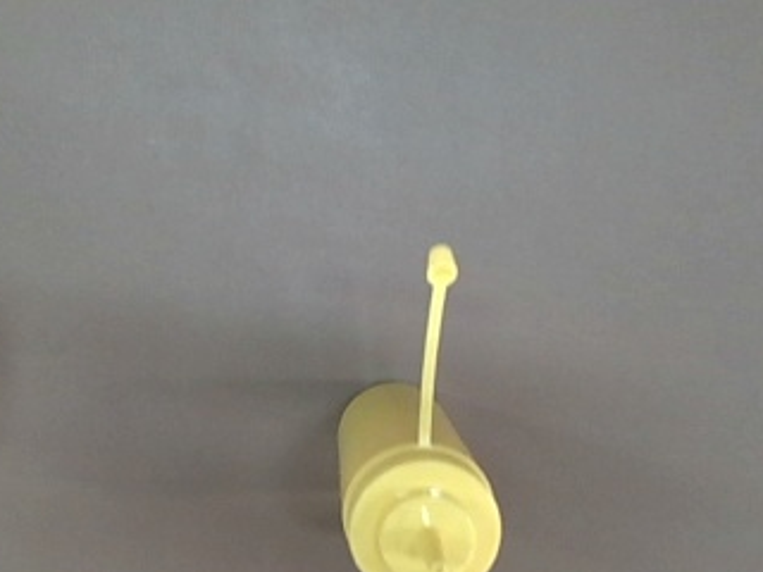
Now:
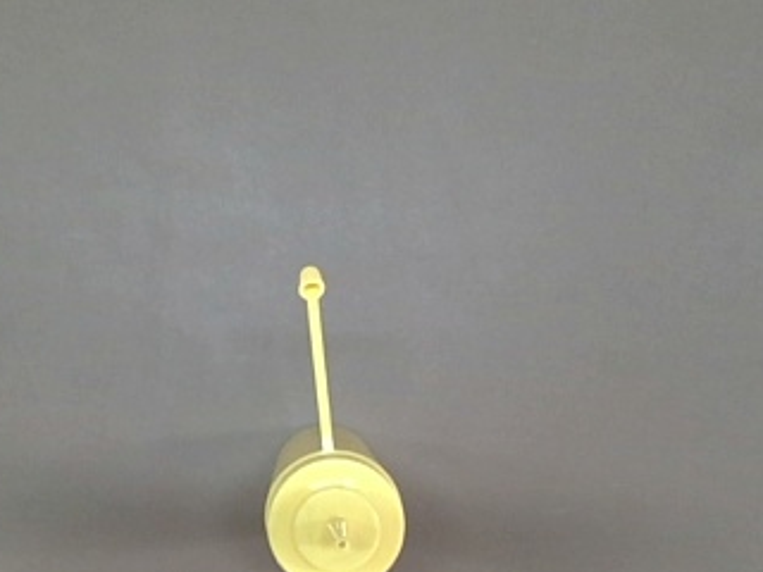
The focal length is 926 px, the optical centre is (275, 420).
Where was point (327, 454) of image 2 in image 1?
[424, 450]
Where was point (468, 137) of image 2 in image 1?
[608, 77]
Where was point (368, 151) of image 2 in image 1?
[492, 80]
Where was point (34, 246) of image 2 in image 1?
[101, 147]
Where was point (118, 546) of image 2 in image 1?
[162, 485]
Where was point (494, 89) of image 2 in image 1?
[648, 24]
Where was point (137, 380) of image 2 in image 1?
[201, 310]
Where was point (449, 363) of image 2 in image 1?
[545, 331]
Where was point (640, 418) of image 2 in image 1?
[742, 414]
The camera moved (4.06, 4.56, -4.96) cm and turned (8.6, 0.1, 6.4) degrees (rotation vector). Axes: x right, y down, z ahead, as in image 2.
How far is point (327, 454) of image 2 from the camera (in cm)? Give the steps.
Same point in image 1: (424, 450)
Lens distortion: small
Without the rotation = (424, 450) rotated by (-8.6, -0.1, -6.4) degrees = (435, 573)
Parallax in y = 573 - 454 = 119 px
Pixels from centre = 573 - 420 = 153 px
Depth = (focal length * move down - pixels from centre * move ahead) / parallax = (926 * 4.56 - 153 * (-4.96)) / 119 = (4222.56 - (-758.88)) / 119 = 4981.44 / 119 = 41.9 cm
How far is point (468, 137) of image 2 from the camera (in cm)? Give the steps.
Same point in image 1: (608, 77)
Lens distortion: small
Without the rotation = (608, 77) rotated by (-8.6, -0.1, -6.4) degrees = (560, 195)
Parallax in x = 560 - 468 = 92 px
Pixels from centre = 560 - 275 = 285 px
Depth = (focal length * move right - pixels from centre * move ahead) / parallax = (926 * 4.06 - 285 * (-4.96)) / 92 = (3759.56 - (-1413.6)) / 92 = 5173.16 / 92 = 56.2 cm
